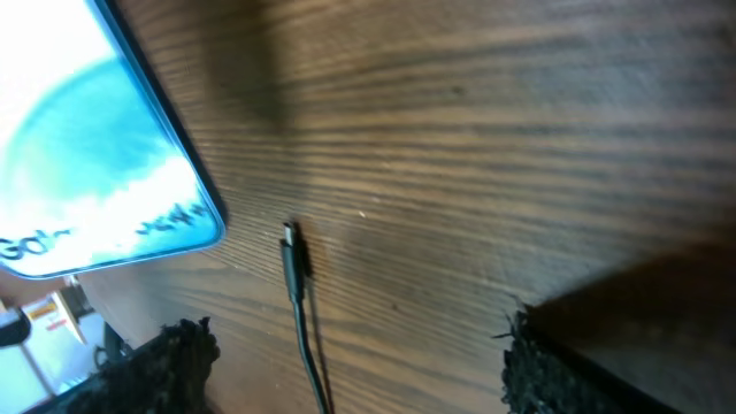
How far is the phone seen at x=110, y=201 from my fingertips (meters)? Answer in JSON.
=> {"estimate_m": 0.081}
